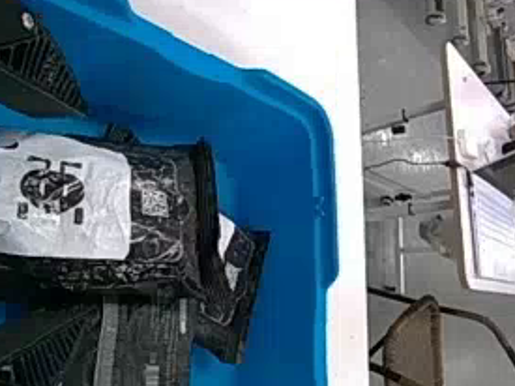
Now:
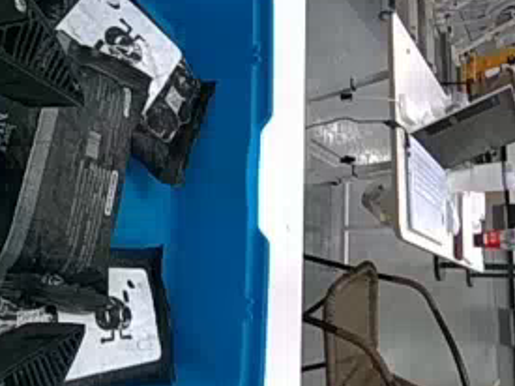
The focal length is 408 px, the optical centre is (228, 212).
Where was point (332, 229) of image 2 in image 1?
[386, 252]
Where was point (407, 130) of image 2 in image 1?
[469, 168]
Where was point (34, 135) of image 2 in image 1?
out of view
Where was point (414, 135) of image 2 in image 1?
[477, 173]
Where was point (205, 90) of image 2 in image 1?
[259, 244]
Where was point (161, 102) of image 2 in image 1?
[219, 284]
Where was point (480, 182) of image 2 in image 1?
out of view
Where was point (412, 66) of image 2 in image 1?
[471, 94]
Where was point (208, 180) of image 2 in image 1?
[270, 344]
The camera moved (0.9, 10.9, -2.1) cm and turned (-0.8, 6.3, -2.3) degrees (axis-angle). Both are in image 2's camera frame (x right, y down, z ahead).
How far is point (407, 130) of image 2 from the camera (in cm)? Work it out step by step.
Match in image 1: (469, 168)
Lens distortion: small
With the camera's turn undone = (469, 168) rotated by (0.8, -6.3, 2.3) degrees = (414, 173)
Parallax in y = 173 − 130 = 43 px
Pixels from centre = 173 − 212 = -39 px
Depth = (focal length × move down − pixels from centre × move ahead) / parallax = (408 × 10.9 − (-39) × (-2.1)) / 43 = (4447.2 − 81.9) / 43 = 4365.3 / 43 = 101.5 cm
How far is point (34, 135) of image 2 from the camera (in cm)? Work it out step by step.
Match in image 1: out of view, so can't triangulate
Depth ≈ 18.4 cm
